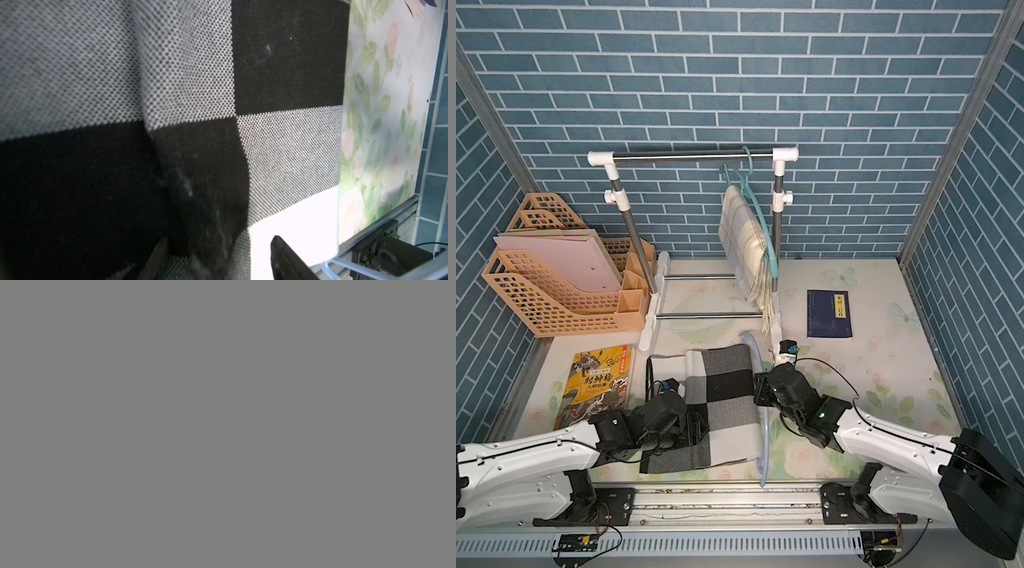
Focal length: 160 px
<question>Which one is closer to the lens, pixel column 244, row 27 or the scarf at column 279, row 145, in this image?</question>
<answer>pixel column 244, row 27</answer>
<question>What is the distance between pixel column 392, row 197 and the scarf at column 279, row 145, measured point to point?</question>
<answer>425 mm</answer>
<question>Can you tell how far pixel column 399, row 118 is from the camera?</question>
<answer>310 mm</answer>
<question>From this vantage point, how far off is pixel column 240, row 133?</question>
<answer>106 mm</answer>
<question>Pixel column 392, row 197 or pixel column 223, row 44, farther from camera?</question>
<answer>pixel column 392, row 197</answer>
